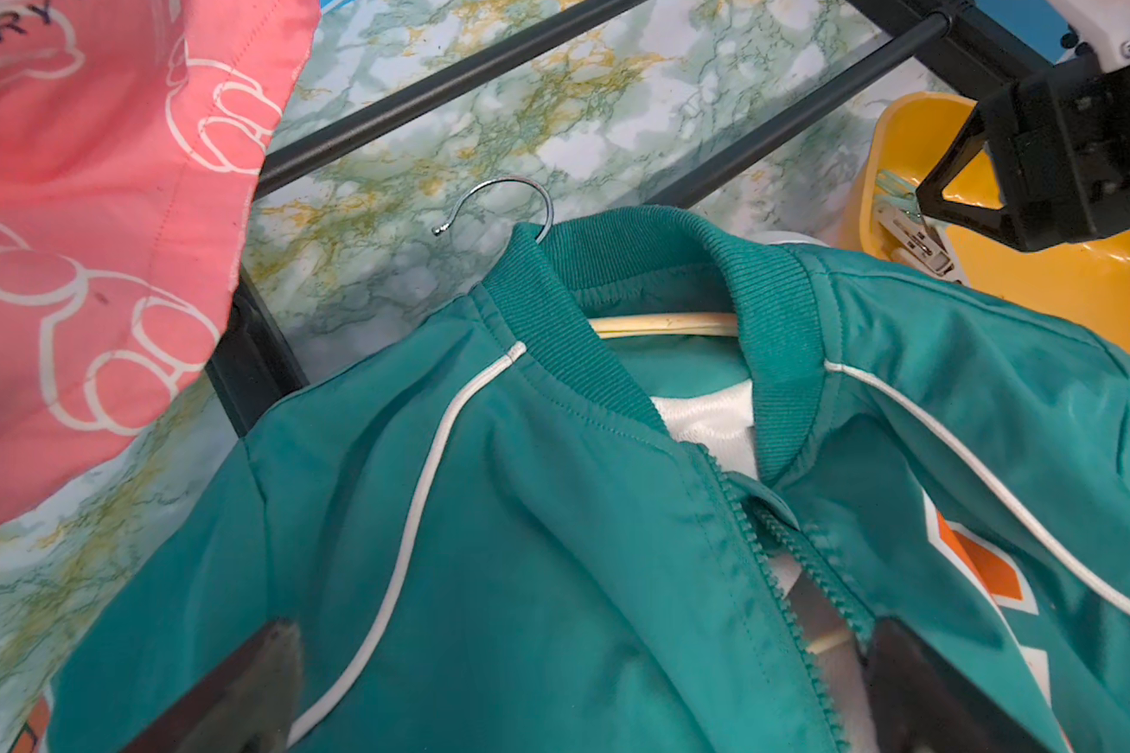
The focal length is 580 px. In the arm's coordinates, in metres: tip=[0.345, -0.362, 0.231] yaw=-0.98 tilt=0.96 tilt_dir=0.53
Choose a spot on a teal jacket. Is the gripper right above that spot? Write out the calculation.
Teal jacket: at (581, 710)
Spot straight below the gripper: (550, 650)
Error right in the picture ≈ 0.008 m
Error up in the picture ≈ -0.013 m
Picture right, in the arm's axes = (cos(yaw), sin(yaw)) = (cos(-0.98), sin(-0.98)) = (0.557, -0.830)
Picture up, in the arm's axes = (-sin(yaw), cos(yaw)) = (0.830, 0.557)
Move = error right × picture right + error up × picture up = 0.008 × (0.557, -0.830) + (-0.013) × (0.830, 0.557) = (-0.006, -0.014) m
Goal = tip + move = (0.345, -0.362) + (-0.006, -0.014) = (0.339, -0.376) m
Length of the move = √((-0.006)² + (-0.014)²) = 0.015 m
Lined up (within 0.02 m)? 0.015 < 0.02, so yes
